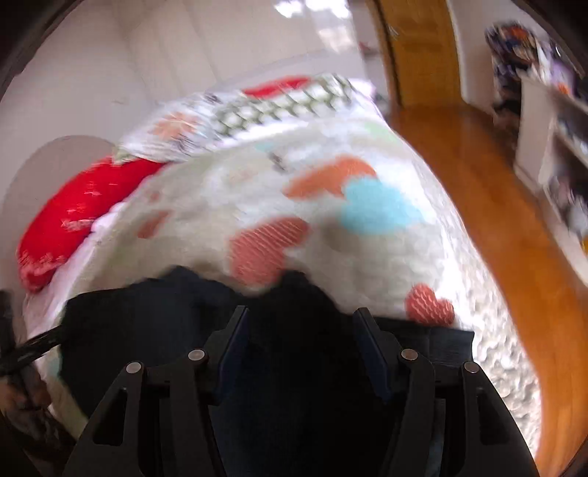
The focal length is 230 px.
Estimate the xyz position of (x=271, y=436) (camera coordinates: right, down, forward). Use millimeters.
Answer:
(-16, 112, 102)

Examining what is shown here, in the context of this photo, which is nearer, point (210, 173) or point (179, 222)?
point (179, 222)

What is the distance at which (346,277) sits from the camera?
0.589ft

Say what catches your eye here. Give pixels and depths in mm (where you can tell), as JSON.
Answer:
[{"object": "pants", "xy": [147, 319], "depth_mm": 178}, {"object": "wood floor", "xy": [496, 220]}]

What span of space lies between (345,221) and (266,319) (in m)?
0.122

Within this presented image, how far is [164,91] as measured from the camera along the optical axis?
4.913 ft

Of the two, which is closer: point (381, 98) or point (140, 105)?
point (140, 105)

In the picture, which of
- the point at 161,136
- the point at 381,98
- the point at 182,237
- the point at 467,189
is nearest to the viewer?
the point at 182,237

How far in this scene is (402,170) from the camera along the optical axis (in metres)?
0.263

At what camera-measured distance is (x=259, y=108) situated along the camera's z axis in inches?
20.76

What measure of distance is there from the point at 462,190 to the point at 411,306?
1.148 meters

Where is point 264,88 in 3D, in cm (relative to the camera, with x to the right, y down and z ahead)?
(-15.3, -72.9, 82.1)

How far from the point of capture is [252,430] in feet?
0.345

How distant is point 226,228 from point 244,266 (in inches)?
3.06

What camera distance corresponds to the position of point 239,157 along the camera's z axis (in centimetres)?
44.0

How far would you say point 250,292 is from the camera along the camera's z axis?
197 millimetres

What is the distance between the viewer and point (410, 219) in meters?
0.202

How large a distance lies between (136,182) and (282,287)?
2.606 ft
